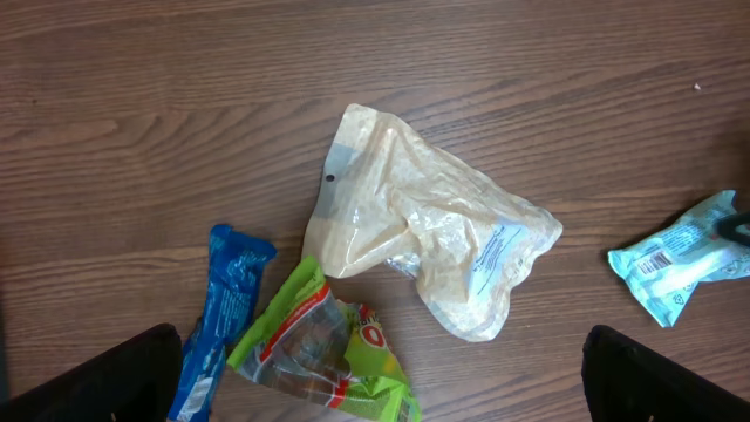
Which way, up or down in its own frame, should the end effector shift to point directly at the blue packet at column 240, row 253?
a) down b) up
a
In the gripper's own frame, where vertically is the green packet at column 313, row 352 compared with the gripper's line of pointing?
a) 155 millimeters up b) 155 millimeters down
b
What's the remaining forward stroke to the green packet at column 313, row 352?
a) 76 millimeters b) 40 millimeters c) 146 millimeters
c
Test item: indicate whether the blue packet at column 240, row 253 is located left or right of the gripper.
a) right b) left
b
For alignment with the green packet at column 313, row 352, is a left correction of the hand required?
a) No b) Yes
b
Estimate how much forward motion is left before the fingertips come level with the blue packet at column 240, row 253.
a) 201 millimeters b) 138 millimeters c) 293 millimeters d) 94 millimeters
a
